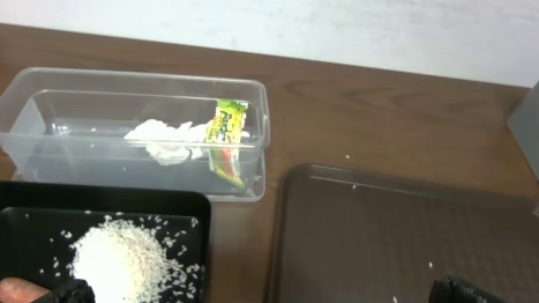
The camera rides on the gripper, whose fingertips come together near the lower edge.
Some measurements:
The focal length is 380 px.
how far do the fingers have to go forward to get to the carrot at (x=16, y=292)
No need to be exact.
21 cm
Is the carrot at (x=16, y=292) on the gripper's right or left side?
Left
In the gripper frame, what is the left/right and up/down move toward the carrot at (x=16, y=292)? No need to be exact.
Left: 25 cm / down: 21 cm
